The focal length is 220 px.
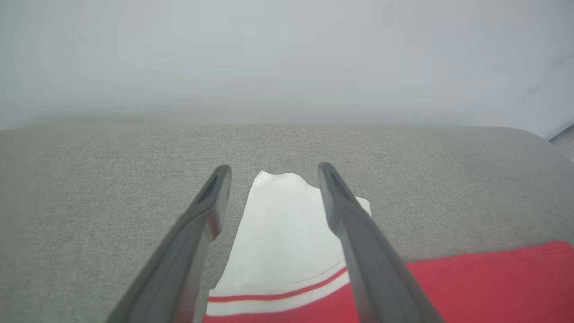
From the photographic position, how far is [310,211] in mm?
228

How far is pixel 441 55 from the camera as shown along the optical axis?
17.33 inches

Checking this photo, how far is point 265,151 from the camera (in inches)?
11.52

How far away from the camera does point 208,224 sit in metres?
0.076

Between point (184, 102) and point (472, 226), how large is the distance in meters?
0.497

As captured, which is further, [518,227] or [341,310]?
[518,227]

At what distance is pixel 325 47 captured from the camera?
0.389 meters

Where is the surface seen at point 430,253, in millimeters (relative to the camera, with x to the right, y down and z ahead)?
(153, 104, 226)

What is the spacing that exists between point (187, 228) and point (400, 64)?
50.1cm

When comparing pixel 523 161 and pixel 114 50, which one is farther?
pixel 523 161

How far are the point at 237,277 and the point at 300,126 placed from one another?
0.228 m

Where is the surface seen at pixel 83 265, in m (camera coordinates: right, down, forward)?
(-0.165, 0.091, 0.172)

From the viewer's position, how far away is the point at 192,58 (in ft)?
1.202

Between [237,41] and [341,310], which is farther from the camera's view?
[237,41]

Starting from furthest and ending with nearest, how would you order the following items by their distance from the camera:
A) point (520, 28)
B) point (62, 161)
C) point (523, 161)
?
point (520, 28)
point (523, 161)
point (62, 161)

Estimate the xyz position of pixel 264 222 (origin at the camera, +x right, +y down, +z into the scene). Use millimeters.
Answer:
(-21, 68, 219)

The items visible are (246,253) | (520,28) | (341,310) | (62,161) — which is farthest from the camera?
(520,28)

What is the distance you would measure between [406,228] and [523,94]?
66.9 centimetres

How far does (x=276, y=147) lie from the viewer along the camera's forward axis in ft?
0.987

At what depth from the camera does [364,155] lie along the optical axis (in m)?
0.314

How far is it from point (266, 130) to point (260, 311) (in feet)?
0.735

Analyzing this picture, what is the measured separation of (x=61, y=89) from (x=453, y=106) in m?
0.859

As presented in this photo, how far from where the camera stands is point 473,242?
24.2cm
